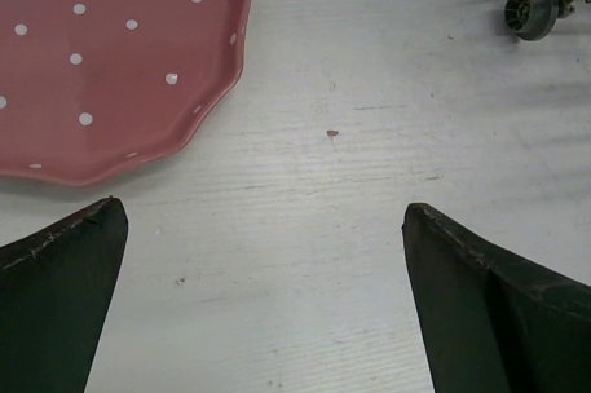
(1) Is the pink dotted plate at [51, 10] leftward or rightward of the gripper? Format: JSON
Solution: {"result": "left"}
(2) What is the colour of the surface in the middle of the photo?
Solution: The surface is white or pale grey, with a few dark marks.
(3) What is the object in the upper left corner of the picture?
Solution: It is a plate or tray with a scalloped edge, only partly in view.
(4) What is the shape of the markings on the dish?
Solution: Small round dots.
